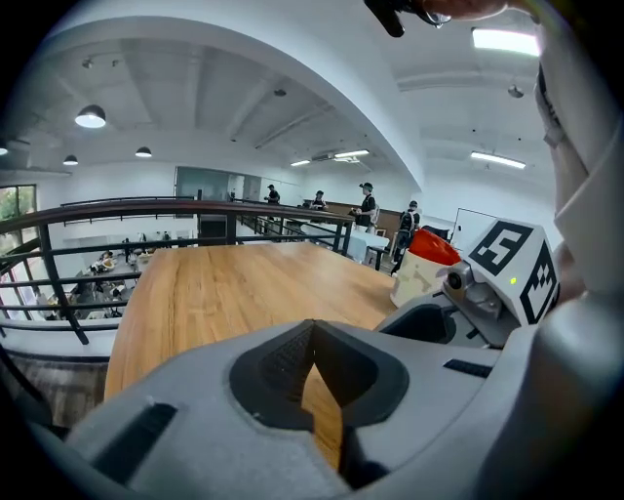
Input: Depth estimate for the container at column 426, row 272, please. [inches] Reply in plain English.
Output: The distance from the camera to the container at column 426, row 272 is 15.2 inches.
Input: How far does point column 203, row 270 lie from the point of view of this shot (inches)? Reply in plain English.
Output: The camera's distance to point column 203, row 270 comes out to 18.9 inches.
Input: Range to point column 302, row 252 (inches)? Reply in plain English.
Output: Point column 302, row 252 has a depth from the camera of 36.0 inches.
Input: Estimate the distance that separates the container at column 426, row 272 and point column 424, row 150. [inches] Reply in plain English.
Output: The container at column 426, row 272 and point column 424, row 150 are 189.8 inches apart.
Input: What's the distance from my viewpoint to point column 264, row 239 (inches)? Reply in plain English.
Output: Seen from the camera, point column 264, row 239 lies at a depth of 42.3 inches.
Input: Which lies at the greater depth: point column 438, row 258 or point column 424, row 150? Reply in plain English.
Output: Between point column 424, row 150 and point column 438, row 258, the one that lies farther from the camera is point column 424, row 150.
